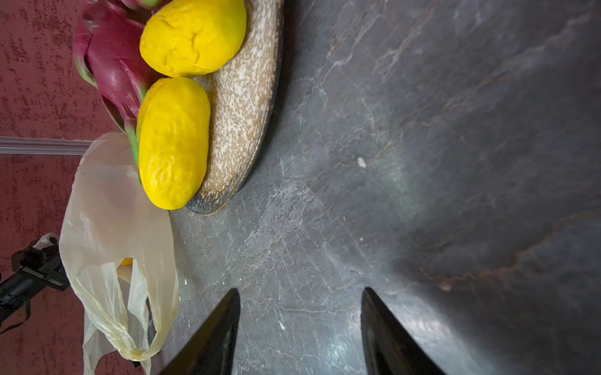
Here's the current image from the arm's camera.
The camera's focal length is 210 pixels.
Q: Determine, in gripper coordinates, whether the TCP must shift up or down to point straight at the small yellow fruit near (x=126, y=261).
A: To aim directly at the small yellow fruit near (x=126, y=261), the end effector must shift, in its own frame, down.
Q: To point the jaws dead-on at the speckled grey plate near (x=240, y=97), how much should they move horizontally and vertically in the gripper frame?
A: Shift 5 centimetres to the left and 7 centimetres up.
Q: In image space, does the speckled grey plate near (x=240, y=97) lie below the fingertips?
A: No.
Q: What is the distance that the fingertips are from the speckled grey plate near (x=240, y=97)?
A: Distance is 15 centimetres.
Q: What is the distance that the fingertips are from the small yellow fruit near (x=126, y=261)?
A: Distance is 30 centimetres.
